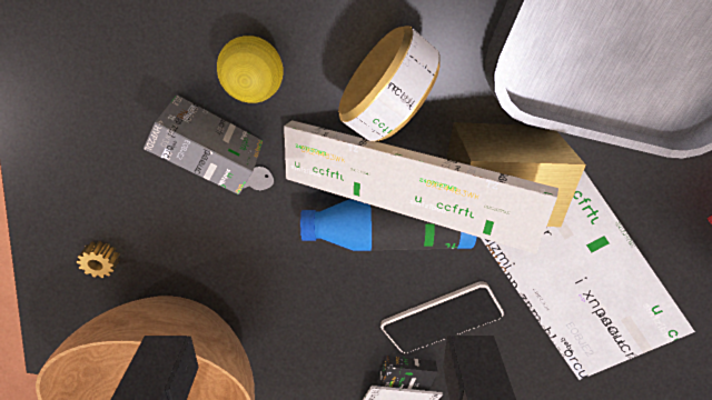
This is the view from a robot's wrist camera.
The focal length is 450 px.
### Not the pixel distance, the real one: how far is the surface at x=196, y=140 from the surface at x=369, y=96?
about 14.7 centimeters

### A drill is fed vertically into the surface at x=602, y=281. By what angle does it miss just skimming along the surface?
about 62°

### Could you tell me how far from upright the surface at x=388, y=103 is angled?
about 89°

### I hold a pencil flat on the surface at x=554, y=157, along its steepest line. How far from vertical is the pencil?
about 0°

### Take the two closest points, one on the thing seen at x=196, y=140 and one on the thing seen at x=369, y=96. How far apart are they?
about 8.4 centimeters

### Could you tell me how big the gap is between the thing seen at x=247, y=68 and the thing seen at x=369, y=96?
about 4.9 centimeters

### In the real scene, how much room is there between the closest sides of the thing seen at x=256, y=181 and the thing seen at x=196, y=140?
about 0.6 centimeters

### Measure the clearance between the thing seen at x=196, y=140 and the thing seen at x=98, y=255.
about 17.2 centimeters

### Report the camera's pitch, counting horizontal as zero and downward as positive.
about 55°

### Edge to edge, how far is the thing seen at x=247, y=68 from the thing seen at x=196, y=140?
about 3.9 centimeters

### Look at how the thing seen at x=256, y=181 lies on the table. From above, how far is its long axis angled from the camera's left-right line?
about 22°

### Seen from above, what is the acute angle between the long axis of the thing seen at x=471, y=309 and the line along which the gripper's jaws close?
about 30°

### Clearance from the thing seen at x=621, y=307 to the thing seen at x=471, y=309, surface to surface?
about 3.1 centimeters

